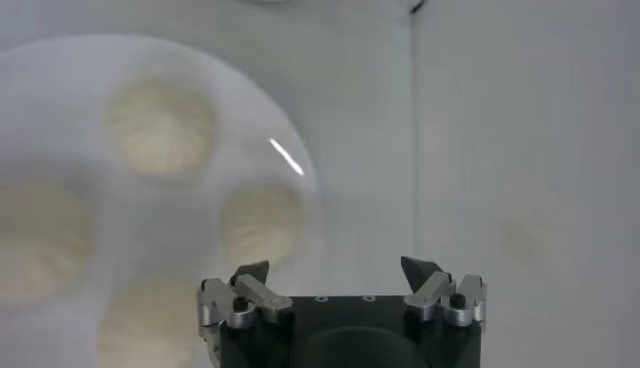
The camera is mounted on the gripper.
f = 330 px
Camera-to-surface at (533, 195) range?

36.9 cm

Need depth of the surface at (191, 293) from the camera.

29.3 cm

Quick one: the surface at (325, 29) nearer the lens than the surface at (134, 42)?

no

